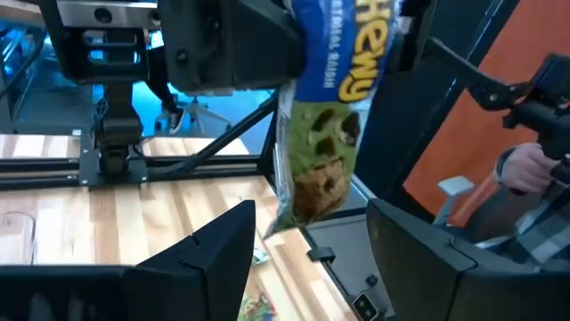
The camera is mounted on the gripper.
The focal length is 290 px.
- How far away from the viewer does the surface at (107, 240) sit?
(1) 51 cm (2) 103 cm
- (1)
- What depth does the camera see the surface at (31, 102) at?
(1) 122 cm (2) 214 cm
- (2)
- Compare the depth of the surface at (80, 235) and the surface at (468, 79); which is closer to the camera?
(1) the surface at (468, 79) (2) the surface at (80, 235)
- (1)
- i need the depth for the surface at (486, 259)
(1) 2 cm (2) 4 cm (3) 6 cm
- (3)
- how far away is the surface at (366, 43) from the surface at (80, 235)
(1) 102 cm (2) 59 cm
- (2)
